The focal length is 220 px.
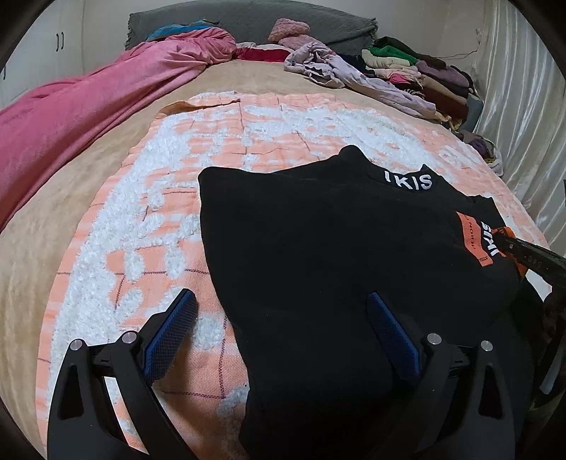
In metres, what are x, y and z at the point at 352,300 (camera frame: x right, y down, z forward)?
(0.039, 0.037, 0.109)

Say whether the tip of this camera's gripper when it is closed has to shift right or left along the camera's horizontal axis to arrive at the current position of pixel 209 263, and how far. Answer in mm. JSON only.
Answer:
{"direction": "left", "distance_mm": 40}

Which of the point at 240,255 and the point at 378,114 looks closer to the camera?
the point at 240,255

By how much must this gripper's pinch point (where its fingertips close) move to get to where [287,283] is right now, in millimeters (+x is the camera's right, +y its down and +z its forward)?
(3, -9, -20)

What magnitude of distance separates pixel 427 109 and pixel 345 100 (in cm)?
41.5

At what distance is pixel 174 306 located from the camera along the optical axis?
92 millimetres

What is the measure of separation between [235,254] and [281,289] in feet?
0.104

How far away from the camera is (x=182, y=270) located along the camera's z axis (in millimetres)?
128

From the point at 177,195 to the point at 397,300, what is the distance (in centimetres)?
18.4

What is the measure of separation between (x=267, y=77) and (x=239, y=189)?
720 mm

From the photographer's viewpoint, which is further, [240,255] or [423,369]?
[240,255]

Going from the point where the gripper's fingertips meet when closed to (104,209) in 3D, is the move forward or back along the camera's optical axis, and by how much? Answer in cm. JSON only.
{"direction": "forward", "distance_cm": 2.1}

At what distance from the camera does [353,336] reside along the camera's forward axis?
9.8 cm

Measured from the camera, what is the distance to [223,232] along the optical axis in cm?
12.4

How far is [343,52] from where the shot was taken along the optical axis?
50.67 inches

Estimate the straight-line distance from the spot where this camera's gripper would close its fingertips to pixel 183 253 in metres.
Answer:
0.070

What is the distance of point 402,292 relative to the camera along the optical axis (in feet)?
0.378

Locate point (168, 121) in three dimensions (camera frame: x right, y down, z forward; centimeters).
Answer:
(-18.5, -18.2, 28.9)

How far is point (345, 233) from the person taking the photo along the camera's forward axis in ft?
0.419

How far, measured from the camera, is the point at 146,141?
243 mm

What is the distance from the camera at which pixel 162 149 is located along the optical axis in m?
0.224

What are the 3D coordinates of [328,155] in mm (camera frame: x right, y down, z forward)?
(57, -93, 247)

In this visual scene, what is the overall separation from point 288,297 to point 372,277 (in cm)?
5.1

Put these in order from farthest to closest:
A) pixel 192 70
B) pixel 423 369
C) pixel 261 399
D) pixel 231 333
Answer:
pixel 192 70
pixel 231 333
pixel 261 399
pixel 423 369

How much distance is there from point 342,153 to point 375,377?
0.195 m

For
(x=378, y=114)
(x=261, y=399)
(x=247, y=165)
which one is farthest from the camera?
(x=378, y=114)

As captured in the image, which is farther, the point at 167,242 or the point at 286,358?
the point at 167,242
